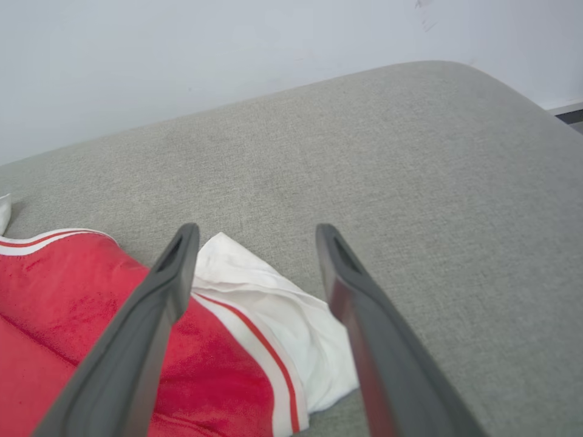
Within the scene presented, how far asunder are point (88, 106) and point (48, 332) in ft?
1.633

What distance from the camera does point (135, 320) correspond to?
6.7 cm

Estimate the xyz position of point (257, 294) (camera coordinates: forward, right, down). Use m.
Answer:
(0.185, -0.022, 0.047)

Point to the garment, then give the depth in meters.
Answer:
(17, 328), 0.169 meters

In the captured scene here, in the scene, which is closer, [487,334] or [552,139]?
[487,334]

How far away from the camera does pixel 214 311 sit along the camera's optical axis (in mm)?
157

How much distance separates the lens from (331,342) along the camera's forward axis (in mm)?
175

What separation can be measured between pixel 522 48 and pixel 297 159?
63.9cm

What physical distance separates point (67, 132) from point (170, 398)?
60.1cm

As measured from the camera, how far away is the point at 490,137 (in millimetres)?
281

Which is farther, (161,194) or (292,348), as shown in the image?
(161,194)

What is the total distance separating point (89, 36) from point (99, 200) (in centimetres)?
34.9

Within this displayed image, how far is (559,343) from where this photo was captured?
0.165 metres

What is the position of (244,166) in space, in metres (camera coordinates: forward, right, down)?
(0.284, -0.046, -0.051)

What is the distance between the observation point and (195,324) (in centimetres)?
15.1

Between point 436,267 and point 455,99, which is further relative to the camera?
point 455,99

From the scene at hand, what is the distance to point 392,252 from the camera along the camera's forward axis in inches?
8.31

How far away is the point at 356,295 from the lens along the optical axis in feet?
0.263
